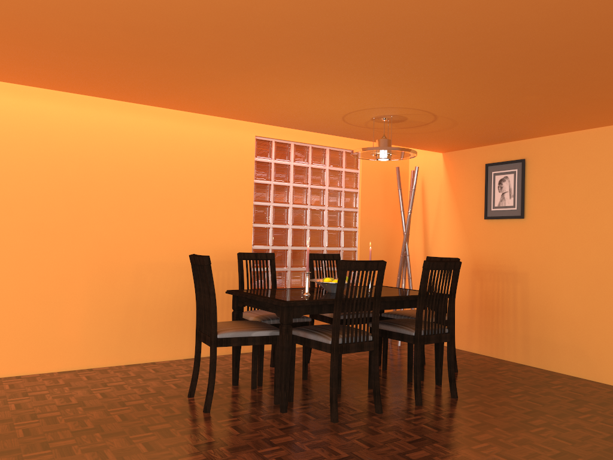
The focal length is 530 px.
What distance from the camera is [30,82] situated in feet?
9.54

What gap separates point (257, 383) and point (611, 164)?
273 centimetres

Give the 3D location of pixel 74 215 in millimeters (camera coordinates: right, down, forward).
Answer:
(-1526, -96, 3492)

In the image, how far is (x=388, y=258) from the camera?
4.98m

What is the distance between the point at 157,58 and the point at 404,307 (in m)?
1.94

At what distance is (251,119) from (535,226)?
2.24 metres

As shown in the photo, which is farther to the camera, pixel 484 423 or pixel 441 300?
pixel 441 300

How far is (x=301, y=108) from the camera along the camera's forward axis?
3299 mm

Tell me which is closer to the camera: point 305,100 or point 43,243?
point 305,100

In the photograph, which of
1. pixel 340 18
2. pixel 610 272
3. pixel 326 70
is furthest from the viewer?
pixel 610 272

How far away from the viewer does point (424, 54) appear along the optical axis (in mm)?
2304

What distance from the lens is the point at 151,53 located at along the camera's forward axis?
7.82 ft

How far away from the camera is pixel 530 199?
4026mm

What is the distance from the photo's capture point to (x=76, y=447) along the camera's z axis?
222 centimetres

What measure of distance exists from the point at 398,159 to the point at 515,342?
5.66ft

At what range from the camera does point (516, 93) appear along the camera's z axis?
285 centimetres

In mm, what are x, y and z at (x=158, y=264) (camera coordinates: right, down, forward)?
(-1056, 246, 3797)

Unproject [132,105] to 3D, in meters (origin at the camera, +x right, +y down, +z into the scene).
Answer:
(-1.21, -0.87, 3.70)

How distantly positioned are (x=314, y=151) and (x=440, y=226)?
1.32 m

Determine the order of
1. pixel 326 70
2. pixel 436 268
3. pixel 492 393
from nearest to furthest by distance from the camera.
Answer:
pixel 326 70 < pixel 436 268 < pixel 492 393

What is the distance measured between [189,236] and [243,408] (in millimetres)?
1527

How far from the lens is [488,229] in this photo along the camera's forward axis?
4.34 m
